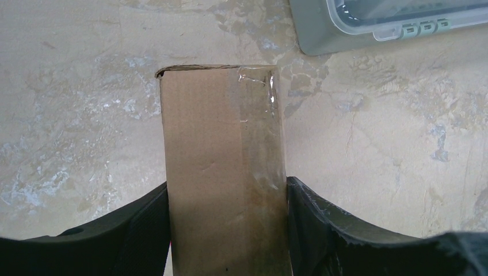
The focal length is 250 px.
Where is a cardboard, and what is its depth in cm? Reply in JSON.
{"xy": [226, 177], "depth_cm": 12.2}
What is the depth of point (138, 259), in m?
0.083
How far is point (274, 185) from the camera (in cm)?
12.5
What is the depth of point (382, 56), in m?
0.351
